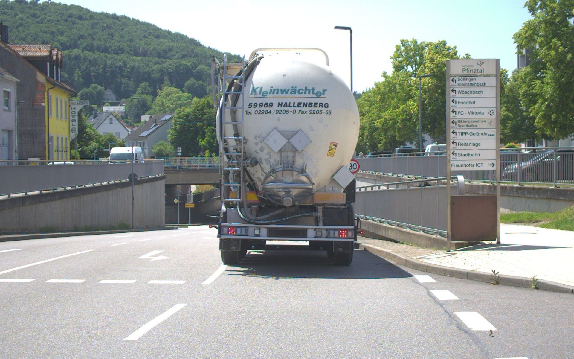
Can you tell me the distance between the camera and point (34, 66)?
7872 cm

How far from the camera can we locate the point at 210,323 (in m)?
10.5

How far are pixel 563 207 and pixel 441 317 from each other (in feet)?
75.2

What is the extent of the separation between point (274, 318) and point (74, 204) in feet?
116

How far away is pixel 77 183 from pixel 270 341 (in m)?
38.0

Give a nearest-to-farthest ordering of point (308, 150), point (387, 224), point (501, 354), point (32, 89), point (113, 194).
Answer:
point (501, 354) < point (308, 150) < point (387, 224) < point (113, 194) < point (32, 89)

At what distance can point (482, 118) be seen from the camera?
19.8 metres

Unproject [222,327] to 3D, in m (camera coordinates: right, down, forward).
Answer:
(-0.61, 1.48, 10.07)

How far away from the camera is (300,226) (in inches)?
681

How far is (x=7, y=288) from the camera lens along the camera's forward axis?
14.3 meters

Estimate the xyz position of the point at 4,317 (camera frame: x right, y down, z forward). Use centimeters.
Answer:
(-300, 151, 1097)

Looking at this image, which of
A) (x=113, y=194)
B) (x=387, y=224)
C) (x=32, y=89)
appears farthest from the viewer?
(x=32, y=89)

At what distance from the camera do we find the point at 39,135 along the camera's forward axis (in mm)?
78840

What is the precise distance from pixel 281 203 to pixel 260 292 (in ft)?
12.3

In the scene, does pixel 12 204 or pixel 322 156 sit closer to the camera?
pixel 322 156

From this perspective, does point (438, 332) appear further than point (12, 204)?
No

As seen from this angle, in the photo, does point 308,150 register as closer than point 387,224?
Yes

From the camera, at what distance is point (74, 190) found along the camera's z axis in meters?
44.5

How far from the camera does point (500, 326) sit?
10.0m

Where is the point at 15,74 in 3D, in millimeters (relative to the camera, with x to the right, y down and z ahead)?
(-17112, -6385, 65135)

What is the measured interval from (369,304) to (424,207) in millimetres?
14363

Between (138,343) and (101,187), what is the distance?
42.8 metres

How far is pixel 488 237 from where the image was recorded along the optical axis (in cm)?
1984
